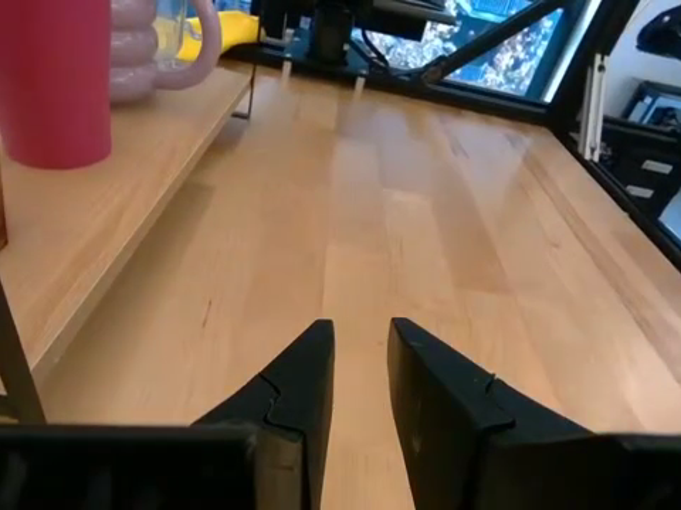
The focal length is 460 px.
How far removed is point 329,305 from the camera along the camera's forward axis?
0.976 ft

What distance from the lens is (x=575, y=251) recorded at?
0.428 m

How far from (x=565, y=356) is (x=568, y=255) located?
13.9 cm

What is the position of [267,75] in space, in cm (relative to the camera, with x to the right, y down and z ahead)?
(-10.5, -25.4, 64.8)

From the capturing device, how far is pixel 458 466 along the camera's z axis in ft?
0.208

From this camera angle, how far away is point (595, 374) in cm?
30.0

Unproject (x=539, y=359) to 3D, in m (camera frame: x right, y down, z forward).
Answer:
(0.128, 0.067, 0.300)

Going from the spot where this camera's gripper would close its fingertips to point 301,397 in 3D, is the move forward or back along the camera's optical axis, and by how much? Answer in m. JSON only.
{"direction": "back", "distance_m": 0.044}

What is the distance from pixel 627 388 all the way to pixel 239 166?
345 mm

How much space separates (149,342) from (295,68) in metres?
0.540

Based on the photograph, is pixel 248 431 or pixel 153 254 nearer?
pixel 248 431

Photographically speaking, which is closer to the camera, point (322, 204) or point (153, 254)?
point (153, 254)

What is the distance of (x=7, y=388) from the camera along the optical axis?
0.144 m

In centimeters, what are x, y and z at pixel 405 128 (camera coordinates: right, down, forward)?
(8.1, -16.2, 59.4)

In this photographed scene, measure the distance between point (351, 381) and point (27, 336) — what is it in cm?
15.6

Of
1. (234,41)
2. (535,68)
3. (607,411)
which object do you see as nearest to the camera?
(607,411)

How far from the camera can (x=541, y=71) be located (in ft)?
2.368

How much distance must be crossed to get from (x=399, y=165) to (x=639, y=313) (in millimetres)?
256

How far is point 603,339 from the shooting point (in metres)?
0.332

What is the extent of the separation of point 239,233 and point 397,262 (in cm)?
12.2

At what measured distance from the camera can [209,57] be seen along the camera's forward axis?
34.1 centimetres

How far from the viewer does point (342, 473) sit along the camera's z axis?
0.208 m

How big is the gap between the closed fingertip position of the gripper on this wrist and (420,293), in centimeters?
22.4

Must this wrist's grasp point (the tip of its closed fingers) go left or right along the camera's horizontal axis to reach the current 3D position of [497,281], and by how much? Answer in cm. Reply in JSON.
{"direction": "right", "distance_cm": 11.6}

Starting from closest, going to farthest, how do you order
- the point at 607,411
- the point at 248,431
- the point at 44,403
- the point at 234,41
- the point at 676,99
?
the point at 248,431
the point at 44,403
the point at 607,411
the point at 234,41
the point at 676,99

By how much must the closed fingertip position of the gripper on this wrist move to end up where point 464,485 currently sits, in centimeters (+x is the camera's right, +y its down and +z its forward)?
(1.2, 1.1, -4.8)

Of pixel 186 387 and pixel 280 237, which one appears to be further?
pixel 280 237
